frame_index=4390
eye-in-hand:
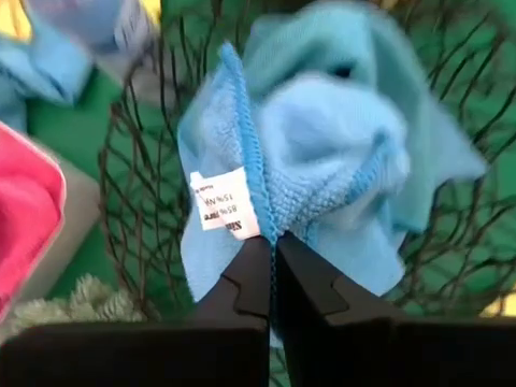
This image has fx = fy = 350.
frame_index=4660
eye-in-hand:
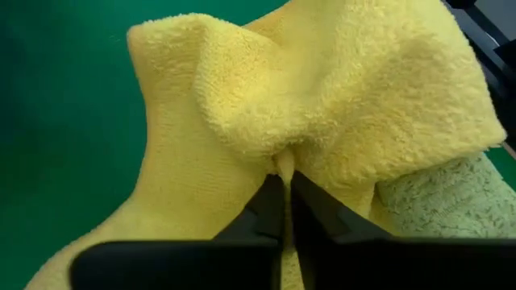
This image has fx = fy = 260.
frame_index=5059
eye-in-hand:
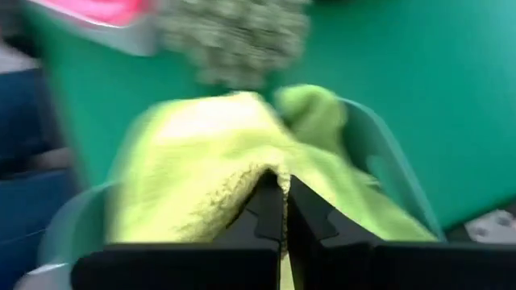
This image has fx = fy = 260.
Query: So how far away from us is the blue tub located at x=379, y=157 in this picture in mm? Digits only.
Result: 238
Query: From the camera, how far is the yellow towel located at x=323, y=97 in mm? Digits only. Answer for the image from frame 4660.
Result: 101
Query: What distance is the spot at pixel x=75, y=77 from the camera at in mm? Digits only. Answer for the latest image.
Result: 353
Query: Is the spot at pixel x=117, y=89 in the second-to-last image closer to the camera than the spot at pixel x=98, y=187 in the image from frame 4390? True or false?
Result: True.
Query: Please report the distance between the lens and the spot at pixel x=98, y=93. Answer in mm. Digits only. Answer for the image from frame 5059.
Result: 349
